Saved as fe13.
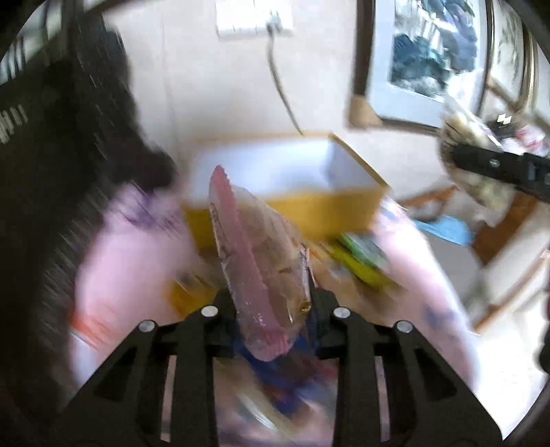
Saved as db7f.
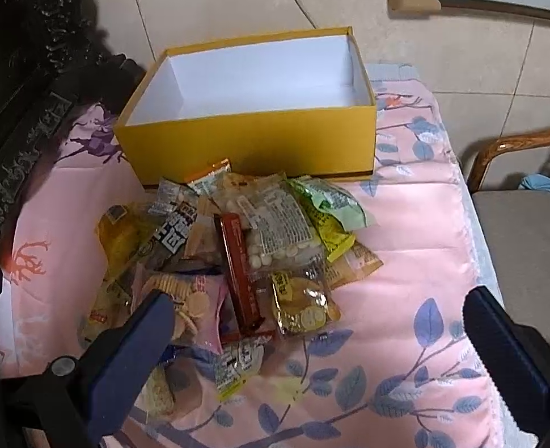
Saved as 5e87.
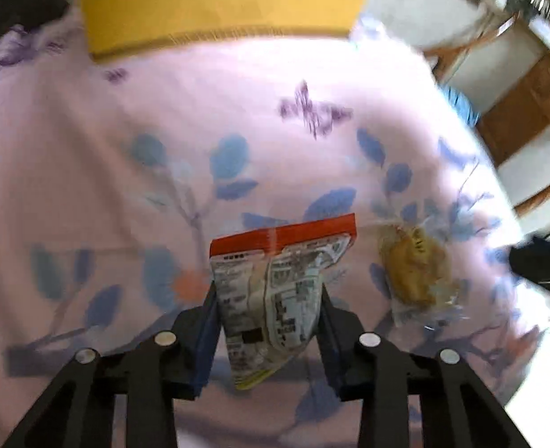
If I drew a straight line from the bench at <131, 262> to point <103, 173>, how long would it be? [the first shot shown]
25.2 cm
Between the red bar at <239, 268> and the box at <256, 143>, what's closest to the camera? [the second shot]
The red bar
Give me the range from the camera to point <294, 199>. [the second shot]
37.5 cm
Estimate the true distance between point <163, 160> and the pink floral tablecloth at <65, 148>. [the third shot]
9.2 cm
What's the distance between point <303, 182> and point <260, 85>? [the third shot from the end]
26.5 cm
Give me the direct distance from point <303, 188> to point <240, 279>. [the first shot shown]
41.3 cm
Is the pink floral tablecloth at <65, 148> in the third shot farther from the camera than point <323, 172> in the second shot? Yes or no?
No
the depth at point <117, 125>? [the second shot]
40.3 cm
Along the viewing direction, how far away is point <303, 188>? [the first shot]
47.5 cm
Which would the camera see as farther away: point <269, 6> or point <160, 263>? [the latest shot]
Point <269, 6>
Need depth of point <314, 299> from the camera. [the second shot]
33.3 cm
